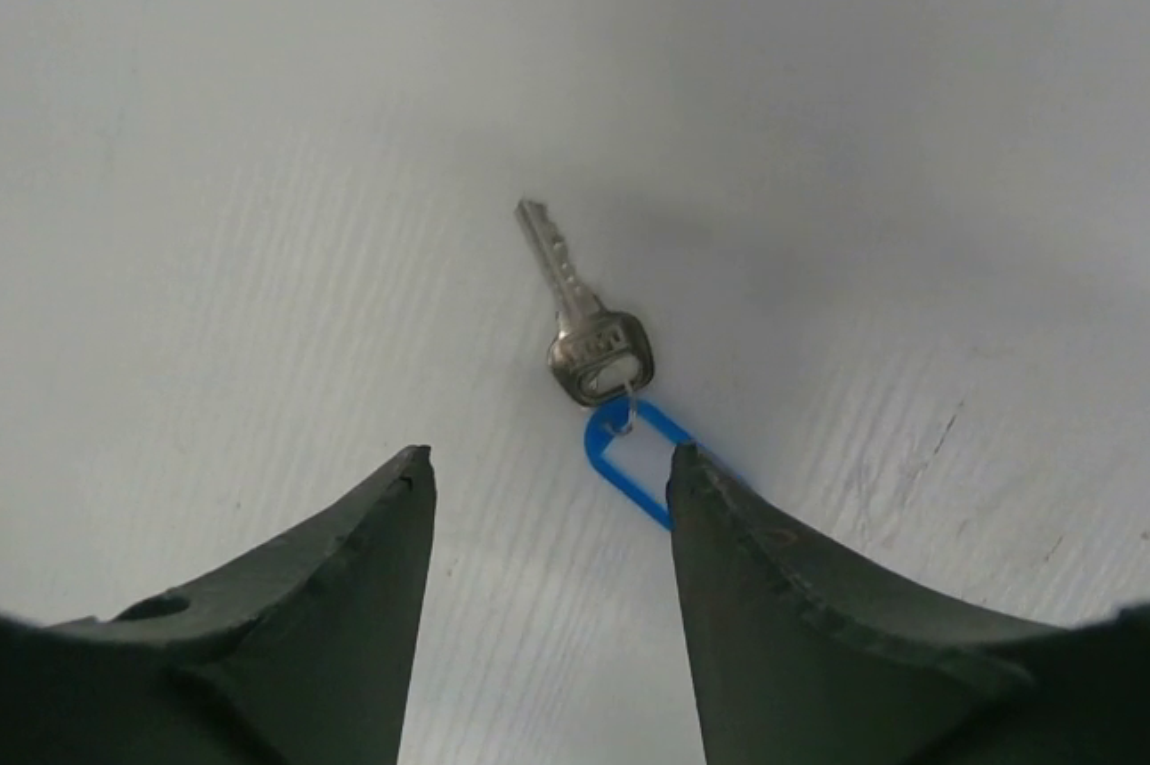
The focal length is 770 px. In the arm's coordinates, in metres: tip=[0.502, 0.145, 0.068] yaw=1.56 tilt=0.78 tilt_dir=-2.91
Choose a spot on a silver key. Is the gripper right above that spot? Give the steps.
Silver key: at (600, 356)
Where the gripper would land: (593, 416)
Offset right in the image ≈ 0.002 m
Offset up in the image ≈ 0.015 m
Image right, in the arm's axes = (cos(yaw), sin(yaw)) = (cos(1.56), sin(1.56)) = (0.011, 1.000)
Image up, in the arm's axes = (-sin(yaw), cos(yaw)) = (-1.000, 0.011)
Move = offset right · image right + offset up · image up = 0.002 · (0.011, 1.000) + 0.015 · (-1.000, 0.011) = (-0.015, 0.002) m
Goal = tip + move = (0.502, 0.145) + (-0.015, 0.002) = (0.487, 0.147) m
Length of the move = √((-0.015)² + 0.002²) = 0.015 m
Lined up (within 0.02 m)? 0.015 < 0.02, so yes
